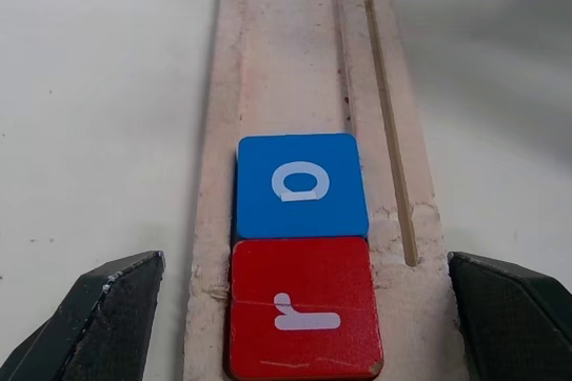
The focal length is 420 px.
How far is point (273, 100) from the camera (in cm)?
12.3
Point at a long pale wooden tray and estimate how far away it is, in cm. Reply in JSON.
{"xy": [309, 61], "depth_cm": 13.1}
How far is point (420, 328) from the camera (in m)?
0.089
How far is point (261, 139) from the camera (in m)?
0.108
